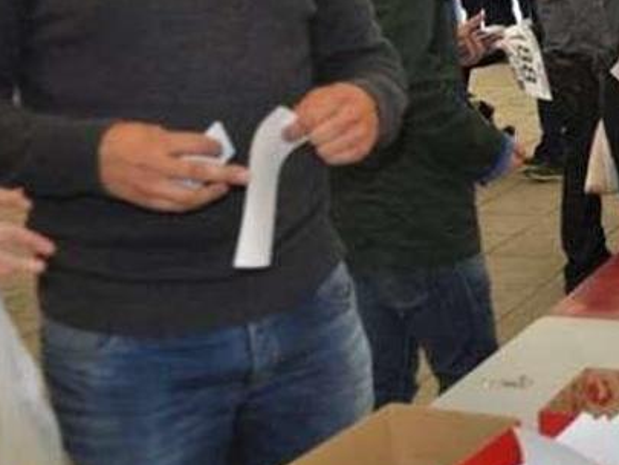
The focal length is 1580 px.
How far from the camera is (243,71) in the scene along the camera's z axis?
181cm

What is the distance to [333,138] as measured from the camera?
178 cm

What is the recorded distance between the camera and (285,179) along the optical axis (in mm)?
1871

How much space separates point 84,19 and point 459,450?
26.0 inches

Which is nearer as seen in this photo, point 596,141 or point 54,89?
point 54,89

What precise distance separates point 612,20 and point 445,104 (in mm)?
3167

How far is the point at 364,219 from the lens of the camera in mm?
2843

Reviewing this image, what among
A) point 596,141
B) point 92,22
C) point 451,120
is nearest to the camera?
point 92,22

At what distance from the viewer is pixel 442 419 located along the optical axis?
187 cm

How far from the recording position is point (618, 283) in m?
2.92

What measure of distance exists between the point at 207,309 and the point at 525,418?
552 millimetres

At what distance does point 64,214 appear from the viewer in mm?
1830

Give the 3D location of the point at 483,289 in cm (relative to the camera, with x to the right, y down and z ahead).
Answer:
(33, 11, 293)

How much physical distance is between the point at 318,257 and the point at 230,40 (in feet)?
0.96

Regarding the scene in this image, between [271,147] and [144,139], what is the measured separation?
0.53 feet

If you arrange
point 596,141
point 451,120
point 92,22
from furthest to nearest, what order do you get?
point 596,141 → point 451,120 → point 92,22

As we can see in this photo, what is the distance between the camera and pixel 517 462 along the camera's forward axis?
5.89 feet

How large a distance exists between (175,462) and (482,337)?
122 cm

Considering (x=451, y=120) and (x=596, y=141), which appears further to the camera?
(x=596, y=141)

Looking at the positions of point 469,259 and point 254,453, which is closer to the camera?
point 254,453

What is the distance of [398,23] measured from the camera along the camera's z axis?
106 inches

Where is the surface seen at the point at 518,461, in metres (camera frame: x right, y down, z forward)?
(0.24, 0.26, 1.80)

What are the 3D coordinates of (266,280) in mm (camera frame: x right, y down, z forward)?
(-49, 56, 1834)
